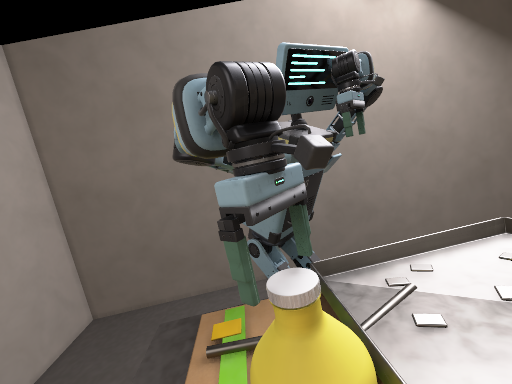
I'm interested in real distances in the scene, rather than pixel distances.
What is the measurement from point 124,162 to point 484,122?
3420 millimetres

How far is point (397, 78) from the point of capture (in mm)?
2213

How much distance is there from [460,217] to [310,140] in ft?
9.926

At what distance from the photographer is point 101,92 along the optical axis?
2.054 meters

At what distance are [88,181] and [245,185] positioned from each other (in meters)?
2.417

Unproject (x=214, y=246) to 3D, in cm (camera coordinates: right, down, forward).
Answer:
(-39.7, 52.1, 228.8)

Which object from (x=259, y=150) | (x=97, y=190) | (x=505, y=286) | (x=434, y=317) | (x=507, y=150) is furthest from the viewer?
(x=507, y=150)

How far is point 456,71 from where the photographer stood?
7.360 feet

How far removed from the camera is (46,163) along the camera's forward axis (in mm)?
2093

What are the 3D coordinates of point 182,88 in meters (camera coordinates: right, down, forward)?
(-0.096, -0.135, 0.311)

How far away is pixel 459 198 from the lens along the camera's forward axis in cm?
240.2

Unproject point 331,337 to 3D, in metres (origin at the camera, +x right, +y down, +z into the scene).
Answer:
(0.089, 0.171, 0.282)

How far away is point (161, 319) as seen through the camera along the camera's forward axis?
6.751ft

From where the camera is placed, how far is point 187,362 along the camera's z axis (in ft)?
1.926

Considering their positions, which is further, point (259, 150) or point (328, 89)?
point (328, 89)

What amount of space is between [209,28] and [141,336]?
2593mm

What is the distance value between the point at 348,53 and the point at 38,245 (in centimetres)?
246.3

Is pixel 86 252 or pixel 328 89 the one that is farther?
pixel 86 252

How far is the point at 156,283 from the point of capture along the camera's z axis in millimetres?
2294

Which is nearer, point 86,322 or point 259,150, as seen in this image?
point 259,150

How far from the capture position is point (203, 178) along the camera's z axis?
7.227 ft

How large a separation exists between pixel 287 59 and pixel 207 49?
1625 mm

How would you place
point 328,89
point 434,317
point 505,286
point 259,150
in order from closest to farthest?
point 259,150, point 434,317, point 505,286, point 328,89
